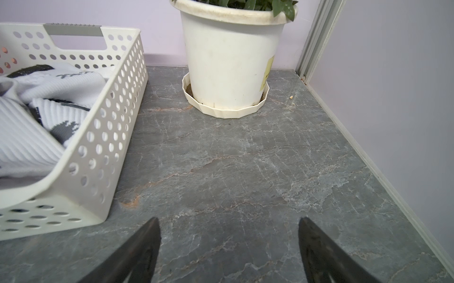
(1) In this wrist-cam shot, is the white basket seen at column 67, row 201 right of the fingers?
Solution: Nope.
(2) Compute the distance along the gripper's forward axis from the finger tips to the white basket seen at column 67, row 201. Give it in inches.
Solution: 0.8 in.
